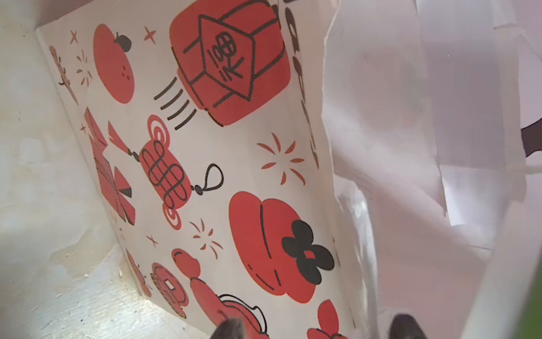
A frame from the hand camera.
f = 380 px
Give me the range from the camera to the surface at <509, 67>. 18.5 centimetres
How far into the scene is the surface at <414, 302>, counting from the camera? 24.3 centimetres
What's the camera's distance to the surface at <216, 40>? 14.3 centimetres
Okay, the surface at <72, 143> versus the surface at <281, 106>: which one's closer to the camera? the surface at <281, 106>
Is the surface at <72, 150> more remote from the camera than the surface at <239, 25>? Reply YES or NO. YES
